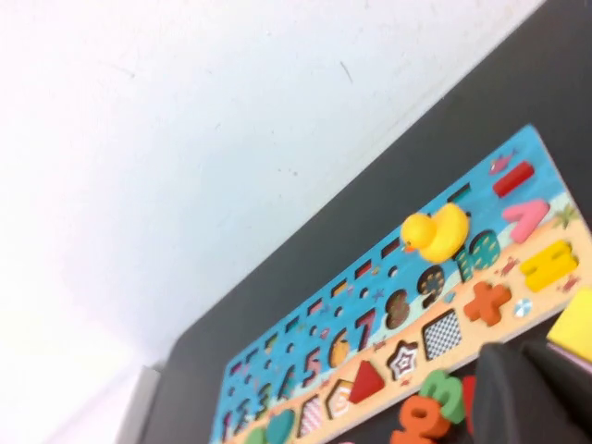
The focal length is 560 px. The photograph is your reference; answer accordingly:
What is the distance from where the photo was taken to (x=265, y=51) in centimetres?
62.2

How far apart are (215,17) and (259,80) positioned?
8.4 cm

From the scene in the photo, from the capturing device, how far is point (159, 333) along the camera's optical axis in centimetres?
96.1

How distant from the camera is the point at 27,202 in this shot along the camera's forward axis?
0.79 metres

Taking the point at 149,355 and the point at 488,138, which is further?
the point at 149,355

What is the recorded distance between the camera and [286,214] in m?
0.77

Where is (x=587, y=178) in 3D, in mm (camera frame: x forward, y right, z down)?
(385, 204, -35)

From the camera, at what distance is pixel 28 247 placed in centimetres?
85.2

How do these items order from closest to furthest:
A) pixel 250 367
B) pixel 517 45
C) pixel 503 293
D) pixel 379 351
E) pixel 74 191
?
pixel 503 293 < pixel 379 351 < pixel 517 45 < pixel 250 367 < pixel 74 191

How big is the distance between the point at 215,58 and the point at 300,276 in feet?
0.90

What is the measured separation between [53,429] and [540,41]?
3.854ft

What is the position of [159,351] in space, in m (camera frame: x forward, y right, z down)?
(0.994, -0.228, 0.218)

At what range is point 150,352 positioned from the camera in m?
1.00

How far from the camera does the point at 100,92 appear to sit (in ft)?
2.21

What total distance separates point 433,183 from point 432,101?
0.14 m

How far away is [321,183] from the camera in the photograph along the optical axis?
0.73 m

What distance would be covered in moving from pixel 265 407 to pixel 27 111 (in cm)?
46.3

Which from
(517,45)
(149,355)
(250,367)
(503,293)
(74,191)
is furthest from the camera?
(149,355)

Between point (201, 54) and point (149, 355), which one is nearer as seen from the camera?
point (201, 54)

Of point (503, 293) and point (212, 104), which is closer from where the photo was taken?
point (503, 293)

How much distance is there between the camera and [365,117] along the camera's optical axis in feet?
2.17

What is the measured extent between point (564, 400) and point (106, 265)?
0.84 m

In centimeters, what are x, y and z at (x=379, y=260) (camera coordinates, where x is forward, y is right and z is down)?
(54.4, 8.9, 3.1)
